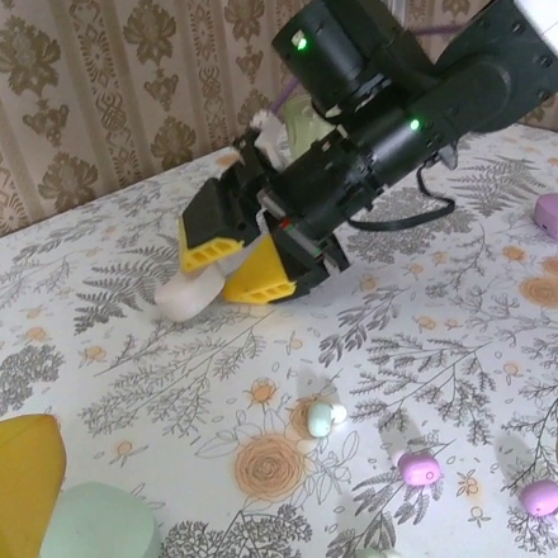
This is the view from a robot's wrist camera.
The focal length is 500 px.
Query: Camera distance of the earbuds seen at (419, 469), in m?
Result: 0.261 m or so.
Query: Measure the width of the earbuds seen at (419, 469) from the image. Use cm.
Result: Maybe 2.0 cm.
